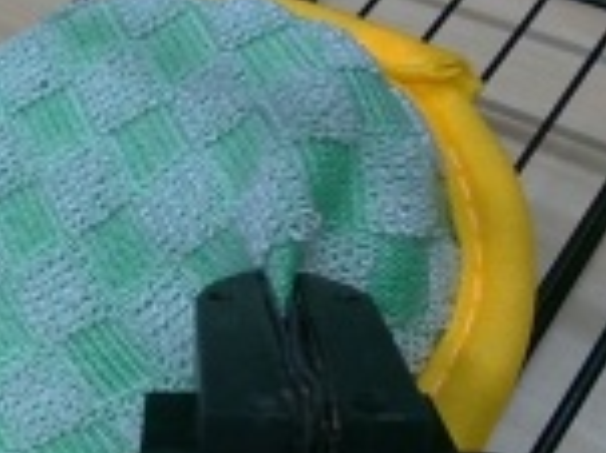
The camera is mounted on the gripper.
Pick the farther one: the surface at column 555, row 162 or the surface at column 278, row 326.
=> The surface at column 555, row 162.
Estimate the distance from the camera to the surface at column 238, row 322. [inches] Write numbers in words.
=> Four inches.
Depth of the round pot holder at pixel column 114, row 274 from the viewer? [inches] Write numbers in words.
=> Five inches.
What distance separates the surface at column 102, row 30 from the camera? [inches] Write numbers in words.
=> Six inches.
